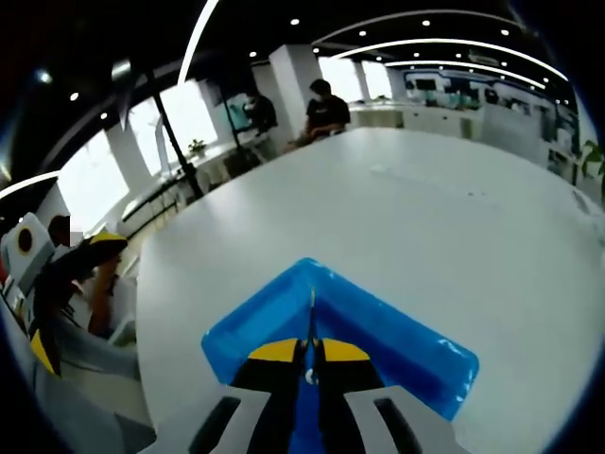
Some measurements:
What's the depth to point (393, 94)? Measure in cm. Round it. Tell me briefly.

Somewhere near 438 centimetres.

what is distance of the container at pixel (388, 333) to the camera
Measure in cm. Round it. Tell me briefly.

Roughly 13 centimetres from the viewpoint.

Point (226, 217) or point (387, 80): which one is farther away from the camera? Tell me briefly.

Point (387, 80), by depth.

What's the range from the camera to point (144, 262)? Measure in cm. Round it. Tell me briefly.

Close to 39 centimetres.

